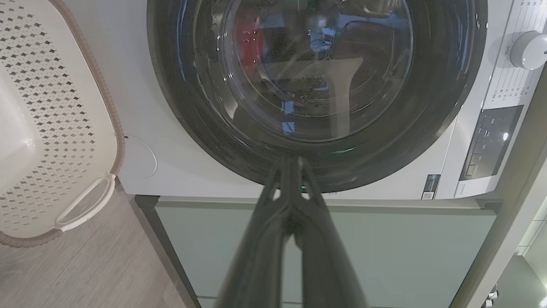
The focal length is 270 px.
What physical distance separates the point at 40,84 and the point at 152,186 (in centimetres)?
28.7

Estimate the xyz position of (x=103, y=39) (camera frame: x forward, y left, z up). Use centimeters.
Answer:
(45.5, 28.2, 19.0)

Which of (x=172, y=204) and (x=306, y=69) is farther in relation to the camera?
(x=172, y=204)

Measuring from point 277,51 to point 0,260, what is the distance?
0.54 meters

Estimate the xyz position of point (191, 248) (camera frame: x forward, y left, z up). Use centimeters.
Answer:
(76.1, 21.7, -24.9)

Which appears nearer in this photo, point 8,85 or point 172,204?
point 8,85

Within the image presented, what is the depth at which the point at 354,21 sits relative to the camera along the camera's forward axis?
1.265ft

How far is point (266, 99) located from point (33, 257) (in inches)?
19.03

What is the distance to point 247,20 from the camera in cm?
41.9

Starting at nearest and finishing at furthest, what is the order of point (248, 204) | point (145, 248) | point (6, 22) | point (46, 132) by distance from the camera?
1. point (6, 22)
2. point (46, 132)
3. point (248, 204)
4. point (145, 248)

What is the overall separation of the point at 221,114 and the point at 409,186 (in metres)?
0.38

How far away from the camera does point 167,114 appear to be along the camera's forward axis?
0.52m

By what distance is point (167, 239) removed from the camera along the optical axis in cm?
77.9

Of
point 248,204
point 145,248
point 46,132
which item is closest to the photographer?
point 46,132

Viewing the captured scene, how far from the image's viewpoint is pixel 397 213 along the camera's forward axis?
1.873 ft

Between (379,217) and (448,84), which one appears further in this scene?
(379,217)

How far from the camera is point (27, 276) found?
1.600 ft

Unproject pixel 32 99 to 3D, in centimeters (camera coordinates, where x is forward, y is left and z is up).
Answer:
(44.7, 38.6, 8.7)

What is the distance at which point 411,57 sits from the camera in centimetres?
38.5

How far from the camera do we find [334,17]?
39.1 cm

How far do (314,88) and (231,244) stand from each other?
46.3cm

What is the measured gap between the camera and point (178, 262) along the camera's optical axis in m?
0.83

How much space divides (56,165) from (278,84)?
15.47 inches
